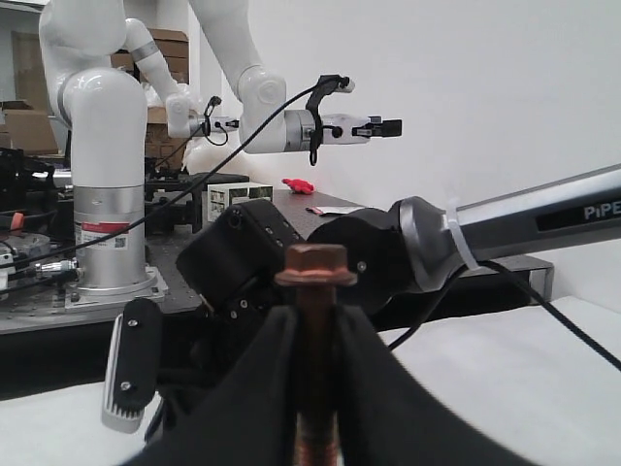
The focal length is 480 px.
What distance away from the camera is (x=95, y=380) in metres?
0.595

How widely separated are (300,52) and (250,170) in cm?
68.9

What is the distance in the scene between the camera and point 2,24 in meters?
3.553

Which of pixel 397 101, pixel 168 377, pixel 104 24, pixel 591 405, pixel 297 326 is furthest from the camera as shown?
pixel 397 101

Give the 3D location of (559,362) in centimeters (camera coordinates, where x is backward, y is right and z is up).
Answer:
(-64.9, 33.3, -20.2)

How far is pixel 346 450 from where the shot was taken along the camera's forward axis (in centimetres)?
9.6

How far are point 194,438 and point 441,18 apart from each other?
1.223 meters

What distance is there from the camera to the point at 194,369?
0.312 m

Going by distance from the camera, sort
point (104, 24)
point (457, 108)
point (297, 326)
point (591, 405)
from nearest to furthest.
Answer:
1. point (297, 326)
2. point (591, 405)
3. point (104, 24)
4. point (457, 108)

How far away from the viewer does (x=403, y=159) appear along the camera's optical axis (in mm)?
1340

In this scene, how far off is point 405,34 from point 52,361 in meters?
1.092

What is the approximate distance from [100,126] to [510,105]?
782mm

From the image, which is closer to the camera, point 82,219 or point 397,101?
point 82,219

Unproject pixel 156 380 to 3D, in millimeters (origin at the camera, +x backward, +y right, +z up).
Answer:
(-292, -93, -102)

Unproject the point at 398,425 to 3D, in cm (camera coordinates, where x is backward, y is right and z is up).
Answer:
(-6.9, 1.2, -3.0)

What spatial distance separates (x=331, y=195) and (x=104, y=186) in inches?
46.04

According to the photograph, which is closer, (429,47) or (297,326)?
(297,326)

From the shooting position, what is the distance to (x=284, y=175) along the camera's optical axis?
2.125 metres

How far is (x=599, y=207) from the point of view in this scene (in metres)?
0.290

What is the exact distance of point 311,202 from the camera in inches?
63.68

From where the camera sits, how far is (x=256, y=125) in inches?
31.42

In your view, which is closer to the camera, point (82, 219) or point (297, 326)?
point (297, 326)

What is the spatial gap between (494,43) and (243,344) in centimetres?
92.6
